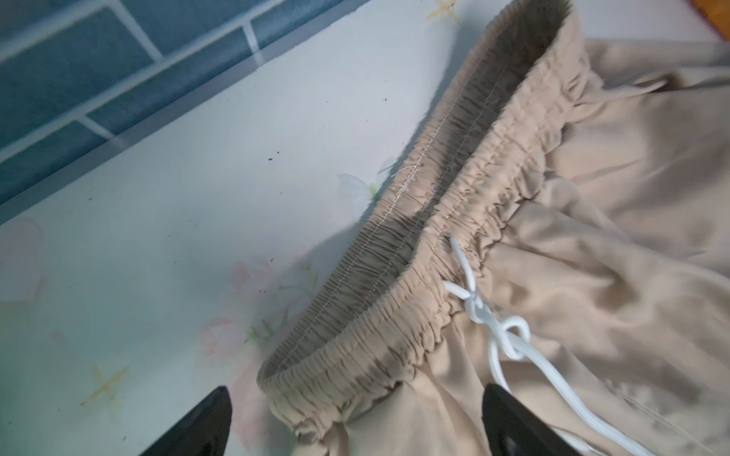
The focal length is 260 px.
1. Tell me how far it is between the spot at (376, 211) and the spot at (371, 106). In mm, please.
Roughly 72 millimeters.
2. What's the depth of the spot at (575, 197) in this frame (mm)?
The depth is 160 millimeters.
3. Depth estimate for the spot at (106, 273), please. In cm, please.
Roughly 15.9 centimeters from the viewpoint.
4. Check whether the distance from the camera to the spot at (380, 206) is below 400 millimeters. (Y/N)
Y
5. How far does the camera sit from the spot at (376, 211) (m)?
Looks like 0.171 meters.
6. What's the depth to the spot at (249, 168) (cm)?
Estimated at 17.3 centimeters.
